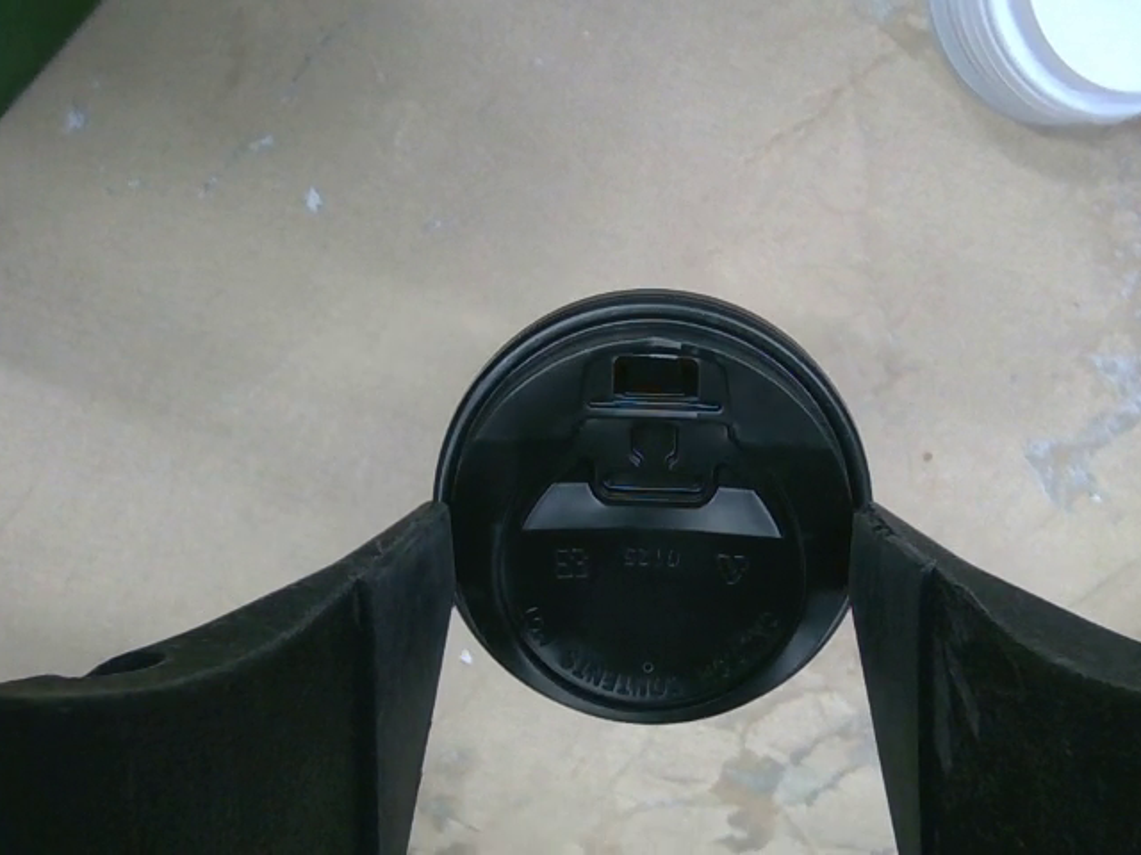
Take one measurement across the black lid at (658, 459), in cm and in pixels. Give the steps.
Physical size ≈ 8.5 cm
Endpoints: (605, 717), (692, 297)
Size in the image = √((692 - 605)² + (717 - 297)²) = 429 px
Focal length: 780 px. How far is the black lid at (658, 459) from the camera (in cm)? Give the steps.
Distance from the camera = focal length · physical size / size in the image = 780 · 8.5 / 429 = 15.5 cm
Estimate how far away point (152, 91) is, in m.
0.23
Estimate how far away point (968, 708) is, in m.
0.09
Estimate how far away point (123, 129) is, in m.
0.23
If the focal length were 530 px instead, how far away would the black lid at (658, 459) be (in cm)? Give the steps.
Distance from the camera = focal length · physical size / size in the image = 530 · 8.5 / 429 = 10.5 cm
